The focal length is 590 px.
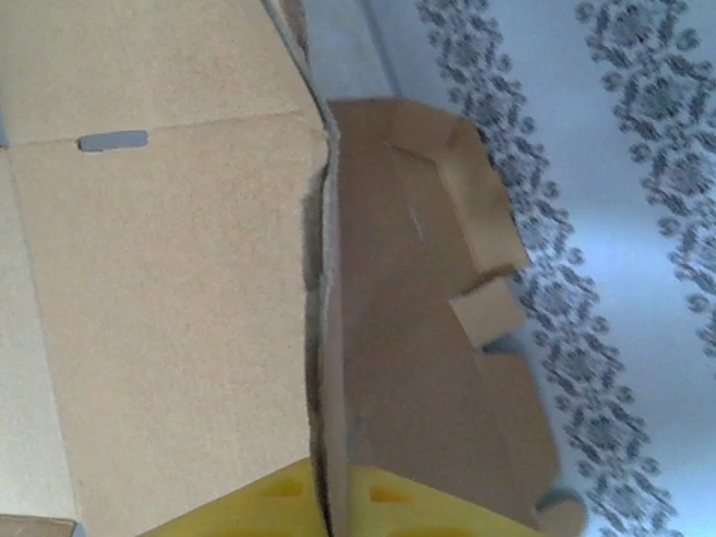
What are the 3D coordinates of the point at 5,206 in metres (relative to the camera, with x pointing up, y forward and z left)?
(0.022, 0.201, 0.124)

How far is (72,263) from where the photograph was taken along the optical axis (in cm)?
18.0

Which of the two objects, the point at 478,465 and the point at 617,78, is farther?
the point at 478,465

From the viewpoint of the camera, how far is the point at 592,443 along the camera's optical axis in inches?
20.40

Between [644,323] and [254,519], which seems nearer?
[254,519]

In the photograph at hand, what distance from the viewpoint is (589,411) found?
516 millimetres

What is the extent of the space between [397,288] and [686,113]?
24.8 centimetres

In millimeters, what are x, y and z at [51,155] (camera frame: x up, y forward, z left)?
(34, 171, 91)

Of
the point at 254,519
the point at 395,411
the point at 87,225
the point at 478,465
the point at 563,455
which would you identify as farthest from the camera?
the point at 563,455

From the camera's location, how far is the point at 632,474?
49.7 cm

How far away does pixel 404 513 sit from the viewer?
7.3cm

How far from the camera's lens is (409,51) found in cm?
58.9

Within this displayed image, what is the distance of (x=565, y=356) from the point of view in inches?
20.62

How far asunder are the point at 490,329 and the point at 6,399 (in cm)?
39.0

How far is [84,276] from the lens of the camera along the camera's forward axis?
0.18 meters

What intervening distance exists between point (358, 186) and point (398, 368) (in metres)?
0.15

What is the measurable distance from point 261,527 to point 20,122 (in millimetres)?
161

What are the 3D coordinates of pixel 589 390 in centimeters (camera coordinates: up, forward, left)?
(-10.5, 51.3, -19.7)

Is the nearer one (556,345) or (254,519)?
(254,519)

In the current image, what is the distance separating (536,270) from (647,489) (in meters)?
0.20

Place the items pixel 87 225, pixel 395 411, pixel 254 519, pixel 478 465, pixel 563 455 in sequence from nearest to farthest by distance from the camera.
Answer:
pixel 254 519 → pixel 87 225 → pixel 395 411 → pixel 478 465 → pixel 563 455

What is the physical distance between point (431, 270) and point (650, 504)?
0.26 m

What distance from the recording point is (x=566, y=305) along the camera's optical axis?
516 mm
